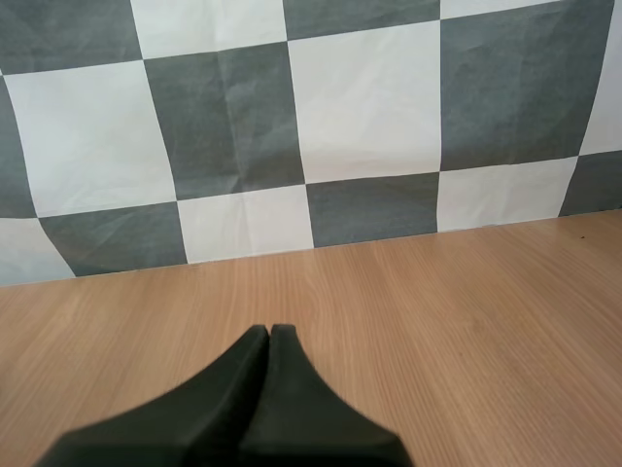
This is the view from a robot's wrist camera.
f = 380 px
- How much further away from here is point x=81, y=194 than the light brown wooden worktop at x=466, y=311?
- 9 centimeters.
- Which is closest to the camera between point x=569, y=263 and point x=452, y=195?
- Point x=569, y=263.
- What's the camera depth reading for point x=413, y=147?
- 42 centimeters.
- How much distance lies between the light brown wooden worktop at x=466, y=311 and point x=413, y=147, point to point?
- 19 centimeters.
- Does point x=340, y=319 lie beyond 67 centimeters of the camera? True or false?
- False.
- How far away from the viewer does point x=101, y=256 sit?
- 46 centimeters.
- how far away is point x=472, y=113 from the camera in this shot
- 40 centimeters.
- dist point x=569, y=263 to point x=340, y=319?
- 25 centimeters.
